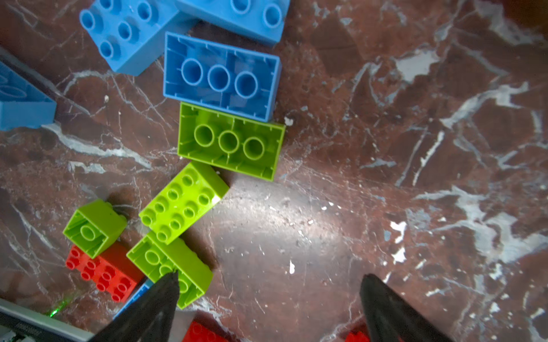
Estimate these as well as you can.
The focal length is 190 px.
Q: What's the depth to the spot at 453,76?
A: In this image, the depth of the spot at 453,76 is roughly 11.1 centimeters.
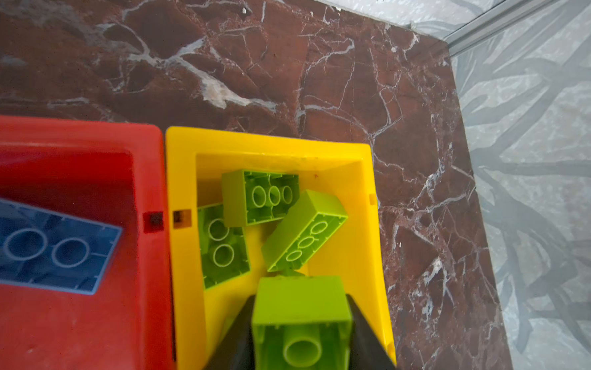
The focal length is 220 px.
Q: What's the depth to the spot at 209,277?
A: In this image, the depth of the spot at 209,277 is roughly 14.1 centimeters.
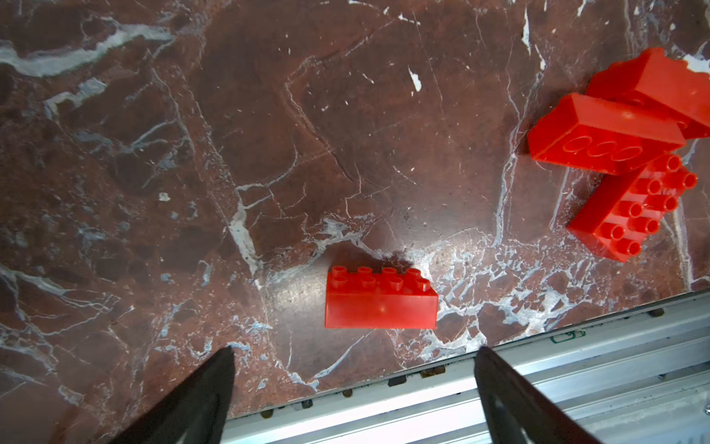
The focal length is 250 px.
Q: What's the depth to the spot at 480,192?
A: In this image, the depth of the spot at 480,192 is roughly 16.5 centimeters.
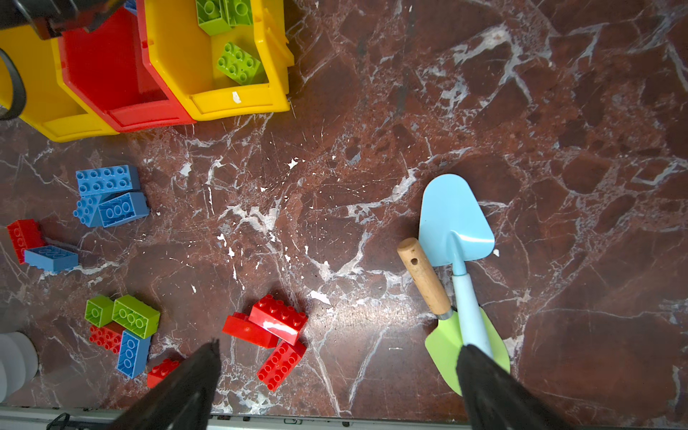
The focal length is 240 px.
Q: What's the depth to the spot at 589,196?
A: In this image, the depth of the spot at 589,196 is roughly 22.8 centimeters.
